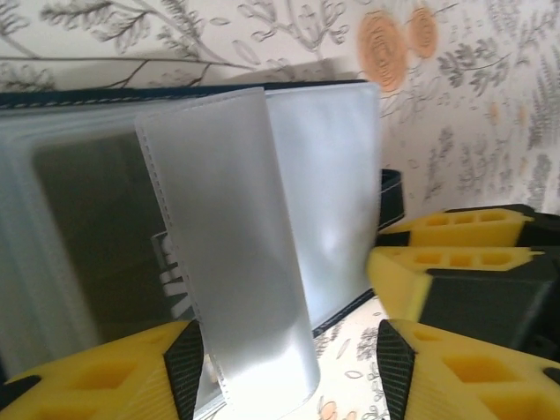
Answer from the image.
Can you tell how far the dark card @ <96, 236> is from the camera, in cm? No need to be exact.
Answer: 9 cm.
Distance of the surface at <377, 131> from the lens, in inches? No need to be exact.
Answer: 6 in.
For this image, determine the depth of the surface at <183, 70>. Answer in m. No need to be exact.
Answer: 0.11 m.
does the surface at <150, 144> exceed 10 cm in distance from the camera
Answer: No.
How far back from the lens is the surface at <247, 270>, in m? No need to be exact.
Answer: 0.10 m.
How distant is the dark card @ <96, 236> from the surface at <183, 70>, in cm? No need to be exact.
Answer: 6 cm.
